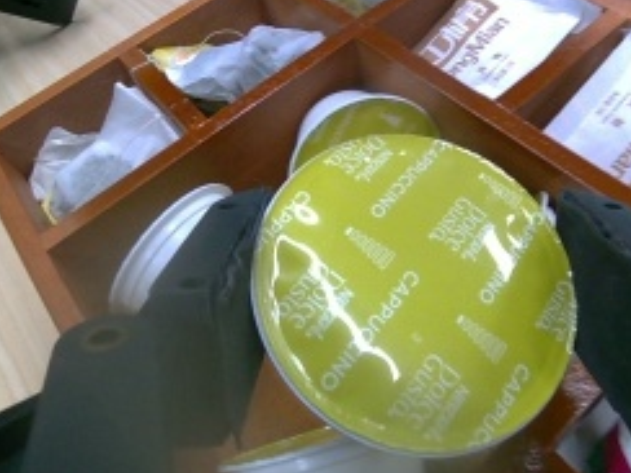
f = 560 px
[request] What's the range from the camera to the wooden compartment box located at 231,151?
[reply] I'd estimate 18.8 cm.
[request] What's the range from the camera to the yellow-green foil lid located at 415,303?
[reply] I'd estimate 8.3 cm.
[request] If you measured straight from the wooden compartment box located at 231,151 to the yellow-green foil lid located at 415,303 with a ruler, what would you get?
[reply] ~12.1 cm
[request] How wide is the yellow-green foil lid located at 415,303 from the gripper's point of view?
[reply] 4.9 cm wide.
